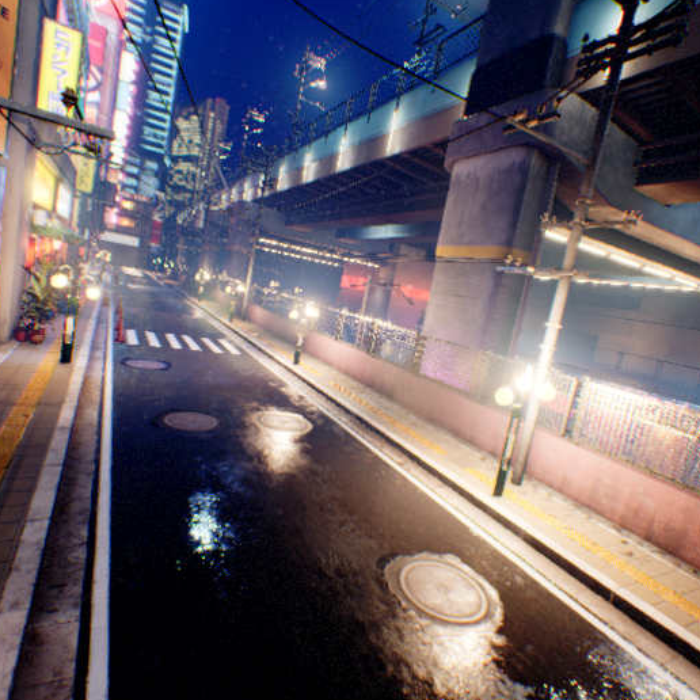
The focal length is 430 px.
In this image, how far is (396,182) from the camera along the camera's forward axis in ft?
75.0

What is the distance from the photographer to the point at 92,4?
21530mm

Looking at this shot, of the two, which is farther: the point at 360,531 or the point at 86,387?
the point at 86,387

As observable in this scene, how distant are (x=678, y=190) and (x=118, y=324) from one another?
20144 millimetres

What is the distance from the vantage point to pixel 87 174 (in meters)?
24.2

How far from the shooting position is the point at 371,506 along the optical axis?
6.98 meters

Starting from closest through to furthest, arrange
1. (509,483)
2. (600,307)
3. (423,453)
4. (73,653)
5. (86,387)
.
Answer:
(73,653)
(509,483)
(423,453)
(86,387)
(600,307)

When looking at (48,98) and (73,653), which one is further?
(48,98)

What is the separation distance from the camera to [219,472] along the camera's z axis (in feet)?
23.5

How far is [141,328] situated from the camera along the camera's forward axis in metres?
18.9

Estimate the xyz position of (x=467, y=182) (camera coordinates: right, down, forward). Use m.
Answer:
(3.73, -5.34, 13.69)

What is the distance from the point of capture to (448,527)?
22.3 feet

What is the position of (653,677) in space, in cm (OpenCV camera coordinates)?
(311, 336, 453)

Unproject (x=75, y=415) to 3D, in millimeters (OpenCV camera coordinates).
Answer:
(-4926, 1172, 7814)

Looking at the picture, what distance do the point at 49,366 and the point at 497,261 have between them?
10607 millimetres

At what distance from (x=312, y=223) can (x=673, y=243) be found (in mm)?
25053

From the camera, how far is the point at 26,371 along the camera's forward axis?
383 inches

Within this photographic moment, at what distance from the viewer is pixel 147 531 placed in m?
5.32

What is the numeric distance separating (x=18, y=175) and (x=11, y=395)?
625cm

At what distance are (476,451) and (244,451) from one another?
5.27 m

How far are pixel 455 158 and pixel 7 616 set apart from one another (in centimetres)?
1497

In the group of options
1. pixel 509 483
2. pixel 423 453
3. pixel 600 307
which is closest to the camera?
pixel 509 483

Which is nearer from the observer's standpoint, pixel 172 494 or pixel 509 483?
pixel 172 494
